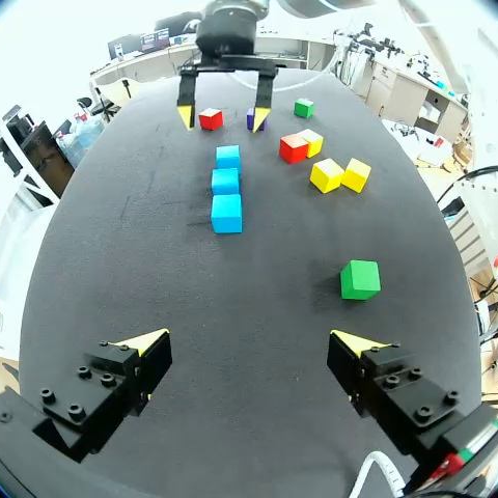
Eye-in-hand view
Question: Is the width of the blue cube at (225, 206) under 10 mm? (Y/N)
Answer: N.

Question: Relative to the red cube at (293, 145), how far left/right, up/down and forward/back is the blue cube at (225, 206), using the camera's directions? Use millimeters. Use signs: + is right and down and forward.
Answer: (-85, 101, -50)

Question: Which is it in the photo: is the green cube at (359, 277) to the left or to the right of the blue cube at (225, 206)?
Answer: right

Question: Depth relative to the camera, the red cube at (293, 145) vs the green cube at (359, 277): closer or farther?
Answer: farther

